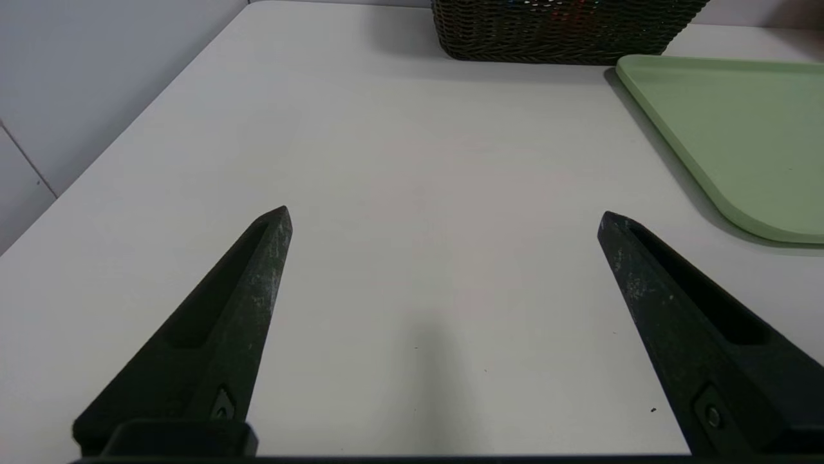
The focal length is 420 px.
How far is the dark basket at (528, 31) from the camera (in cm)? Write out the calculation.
Real size ~ 24.2 cm
Edge pixels: (437, 32), (678, 32)
Apparent size = 678 - 437 = 241 px
Depth = focal length * real size / apparent size = 420 * 24.2 / 241 = 42.2 cm
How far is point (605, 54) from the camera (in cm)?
43.2
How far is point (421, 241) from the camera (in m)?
0.24
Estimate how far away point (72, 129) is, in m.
0.28
